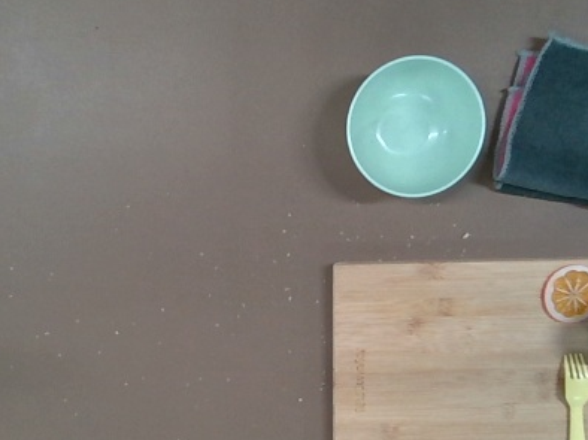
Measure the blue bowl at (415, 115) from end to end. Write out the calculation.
Real span ≈ 12.0 cm
Endpoints: (383, 190), (448, 62)
Apparent span = √((448 - 383)² + (190 - 62)²) = 144 px
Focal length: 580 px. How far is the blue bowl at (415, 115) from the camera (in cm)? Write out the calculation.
Depth = focal length × real span / apparent span = 580 × 12.0 / 144 = 48.3 cm
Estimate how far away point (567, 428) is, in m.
0.591
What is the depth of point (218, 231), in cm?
57.8
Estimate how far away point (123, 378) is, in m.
0.614
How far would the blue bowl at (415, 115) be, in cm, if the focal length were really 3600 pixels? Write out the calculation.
Depth = focal length × real span / apparent span = 3600 × 12.0 / 144 = 300.0 cm
